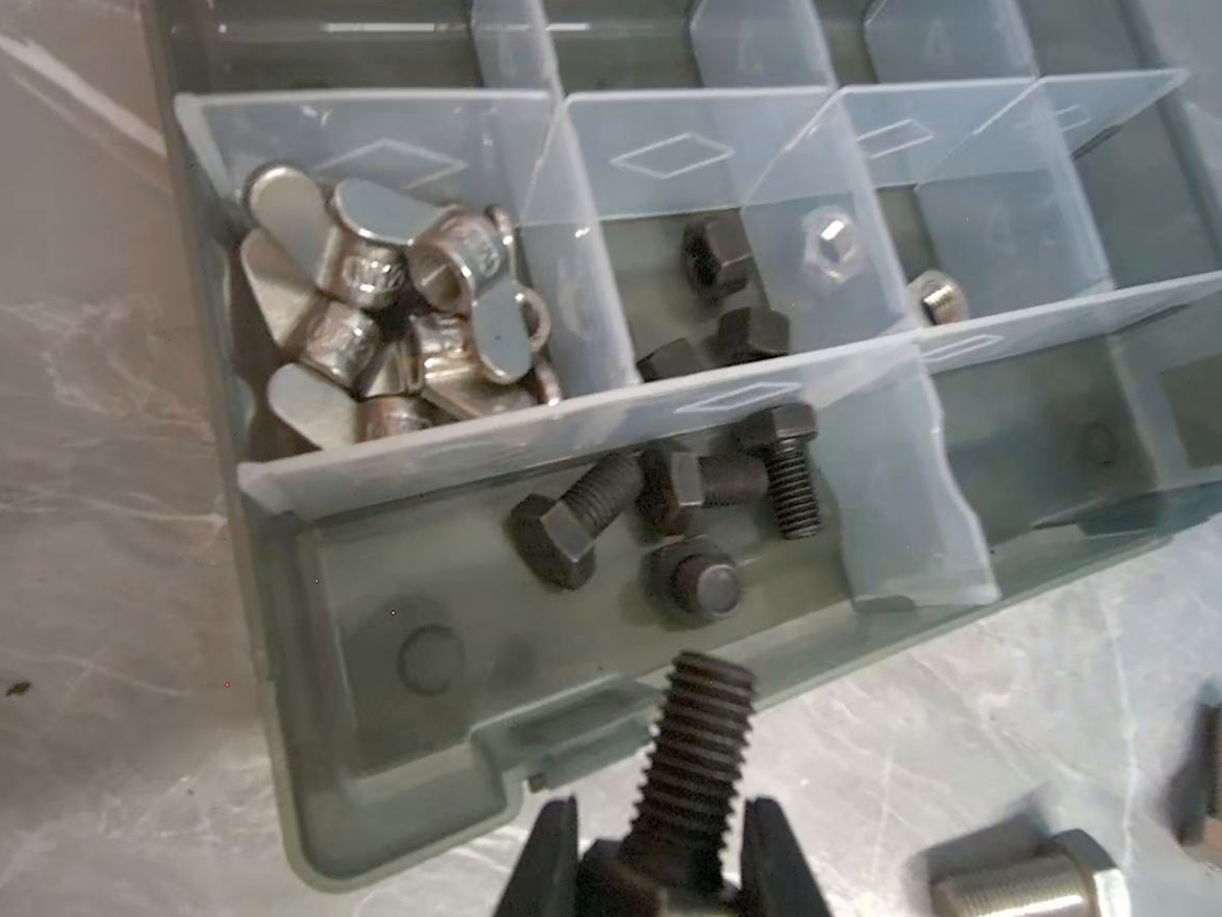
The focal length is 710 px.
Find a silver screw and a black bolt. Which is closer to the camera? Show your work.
Silver screw: at (1067, 886), depth ≈ 19.8 cm
Black bolt: at (675, 837), depth ≈ 8.4 cm
Compare the depths: 8.4 < 19.8
Closer to the camera: black bolt
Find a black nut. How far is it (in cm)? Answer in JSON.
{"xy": [717, 247], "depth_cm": 20.1}
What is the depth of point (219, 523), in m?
0.167
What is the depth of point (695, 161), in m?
0.193
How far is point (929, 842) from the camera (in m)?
0.208
